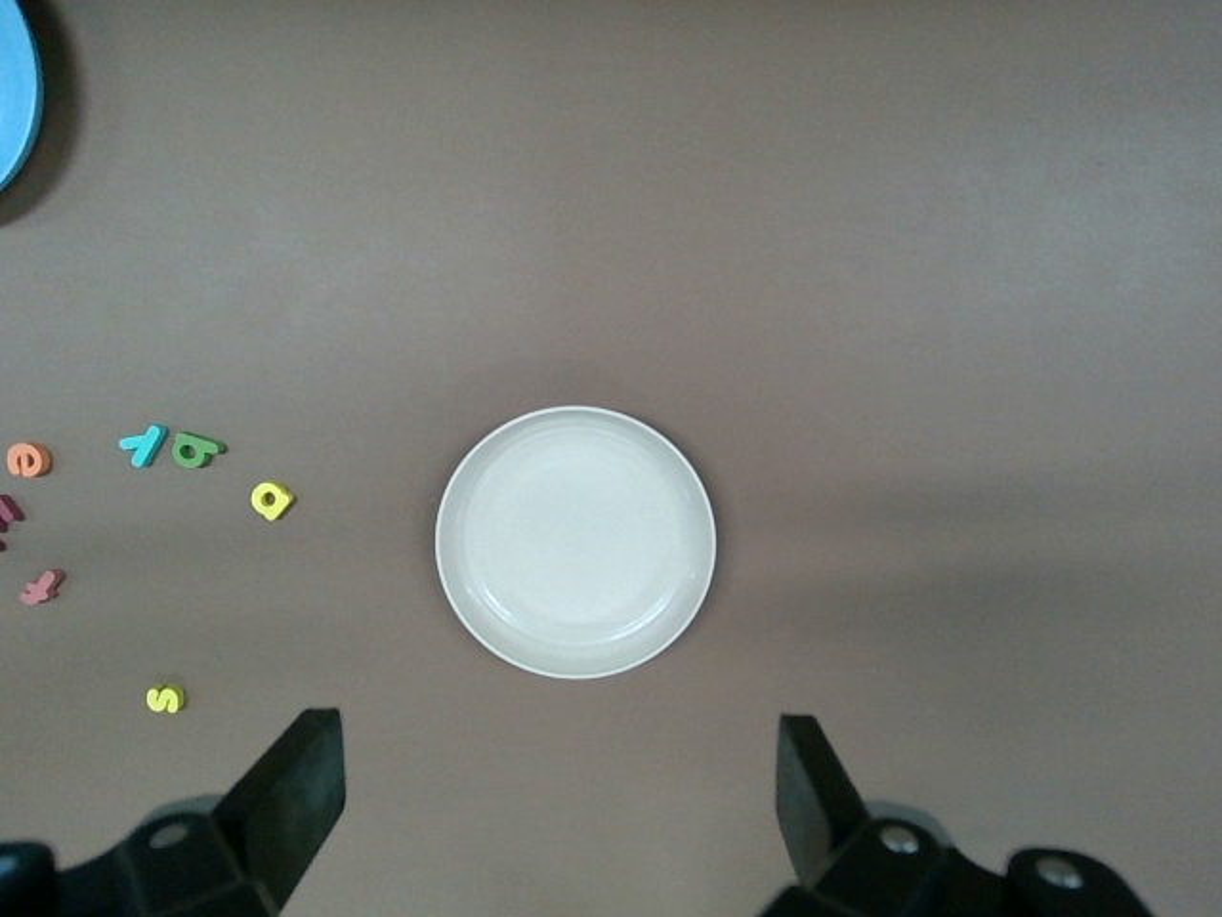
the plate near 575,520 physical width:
19.8 cm
